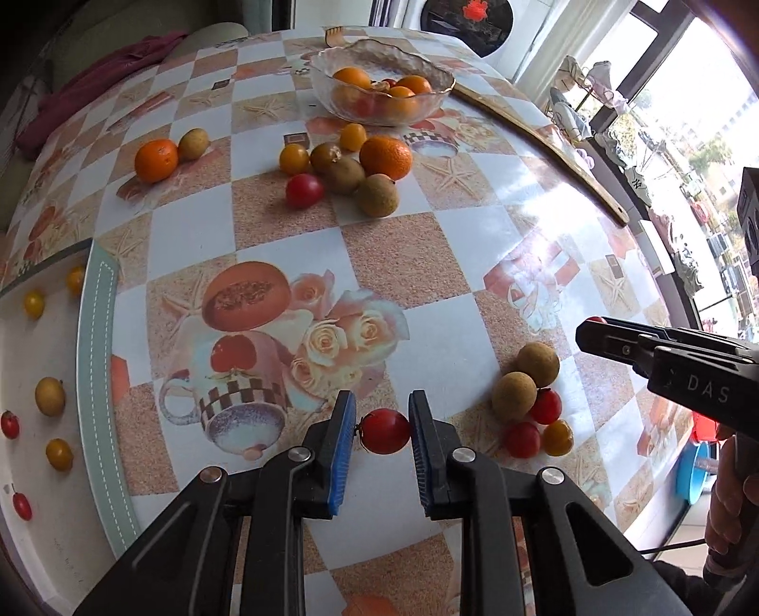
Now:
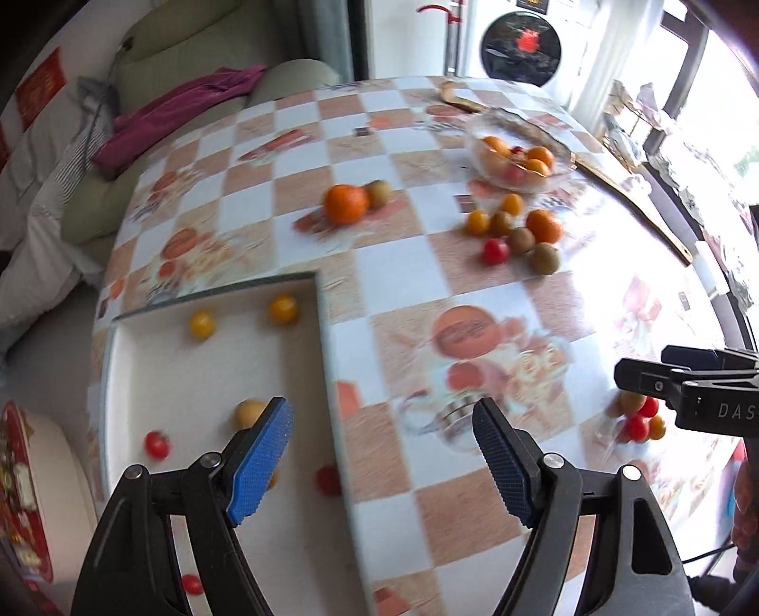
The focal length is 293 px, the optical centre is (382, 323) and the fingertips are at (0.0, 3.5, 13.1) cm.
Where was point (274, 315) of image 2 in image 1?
[74, 290]
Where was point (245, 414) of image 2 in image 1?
[43, 394]
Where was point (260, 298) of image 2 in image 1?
[65, 272]
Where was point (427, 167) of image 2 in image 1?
[268, 109]
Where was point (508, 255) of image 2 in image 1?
[322, 195]
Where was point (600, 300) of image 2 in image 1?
[476, 253]
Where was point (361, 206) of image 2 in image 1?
[169, 160]
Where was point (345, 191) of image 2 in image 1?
[154, 146]
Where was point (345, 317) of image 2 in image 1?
[128, 285]
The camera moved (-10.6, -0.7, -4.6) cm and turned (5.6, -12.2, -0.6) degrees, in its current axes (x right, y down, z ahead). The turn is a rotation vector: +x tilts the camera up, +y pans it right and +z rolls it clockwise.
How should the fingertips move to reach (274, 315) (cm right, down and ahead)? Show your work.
Same point in image 1: (74, 290)
Lens distortion: too large to triangulate
Estimated depth ≈ 20.0 cm
Right of the camera ≈ -7.7 cm
Down from the camera ≈ -0.6 cm
Offset = (right, down, depth) - fingertips = (-7.7, -0.6, 20.0) - (0.0, 3.5, 13.1) = (-7.7, -4.1, 6.9) cm
Would closing now pinch that exact spot? no
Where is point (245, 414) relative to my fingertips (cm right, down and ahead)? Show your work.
Same point in image 1: (43, 394)
Lens distortion: too large to triangulate
Estimated depth ≈ 16.2 cm
Right of the camera ≈ -8.5 cm
Down from the camera ≈ 5.6 cm
Offset = (right, down, depth) - fingertips = (-8.5, 5.6, 16.2) - (0.0, 3.5, 13.1) = (-8.5, 2.1, 3.1) cm
Would closing now pinch that exact spot? no
